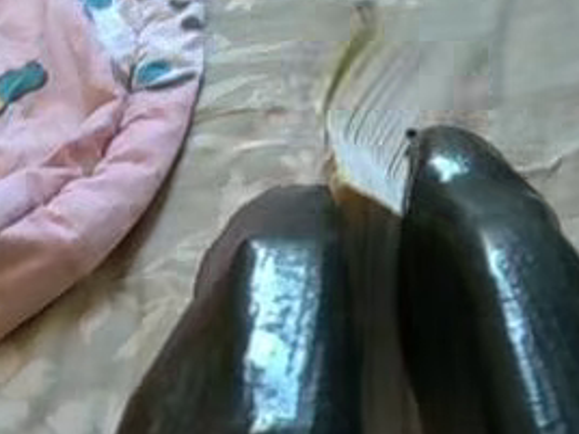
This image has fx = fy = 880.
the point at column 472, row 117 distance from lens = 0.619 meters
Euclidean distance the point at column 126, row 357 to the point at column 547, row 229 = 0.433 meters
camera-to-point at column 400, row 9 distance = 0.720 meters
